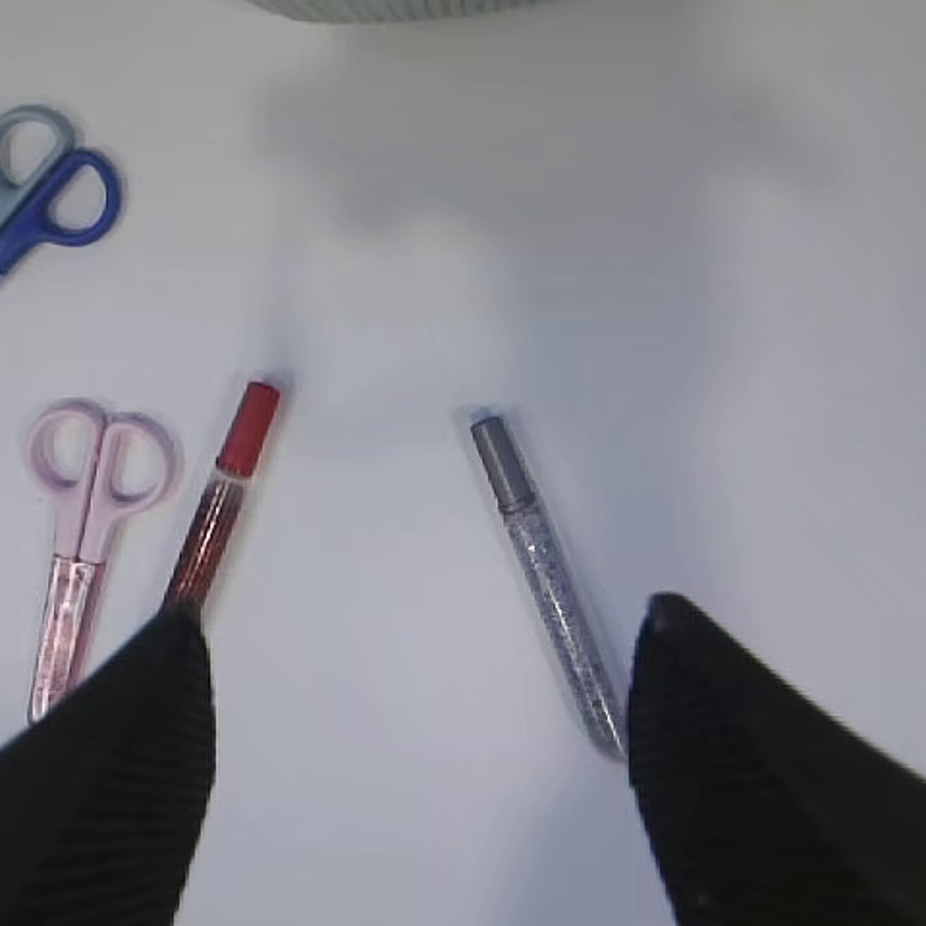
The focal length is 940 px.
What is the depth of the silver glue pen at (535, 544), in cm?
32.9
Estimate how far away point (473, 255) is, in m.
0.328
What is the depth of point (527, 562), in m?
0.327
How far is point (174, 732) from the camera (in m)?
0.102
